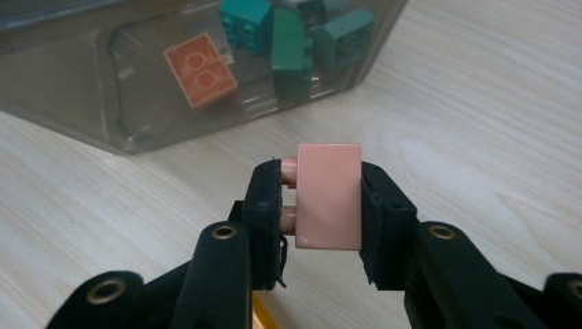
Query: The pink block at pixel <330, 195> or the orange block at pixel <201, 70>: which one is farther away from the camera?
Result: The orange block
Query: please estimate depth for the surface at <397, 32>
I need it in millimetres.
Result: 229 mm
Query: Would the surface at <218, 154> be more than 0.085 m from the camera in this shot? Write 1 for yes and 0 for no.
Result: 1
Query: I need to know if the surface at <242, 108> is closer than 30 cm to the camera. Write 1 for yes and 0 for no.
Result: 1
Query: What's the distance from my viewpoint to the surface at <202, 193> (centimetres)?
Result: 19.5 cm
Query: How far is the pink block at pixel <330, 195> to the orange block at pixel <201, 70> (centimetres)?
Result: 8.3 cm
